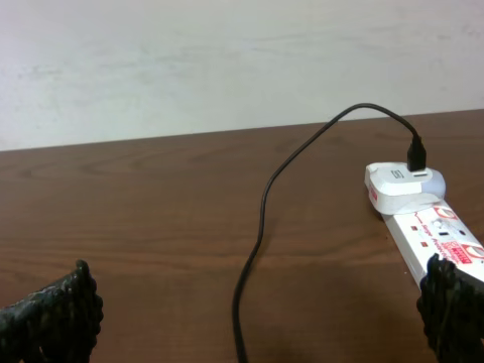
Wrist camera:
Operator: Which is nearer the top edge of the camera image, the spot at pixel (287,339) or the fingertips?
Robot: the fingertips
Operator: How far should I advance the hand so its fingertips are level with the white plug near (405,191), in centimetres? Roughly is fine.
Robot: 21 cm
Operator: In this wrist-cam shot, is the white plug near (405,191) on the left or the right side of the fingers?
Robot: right
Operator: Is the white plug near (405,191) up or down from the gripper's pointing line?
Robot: down
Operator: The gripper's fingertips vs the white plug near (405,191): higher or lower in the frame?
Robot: lower
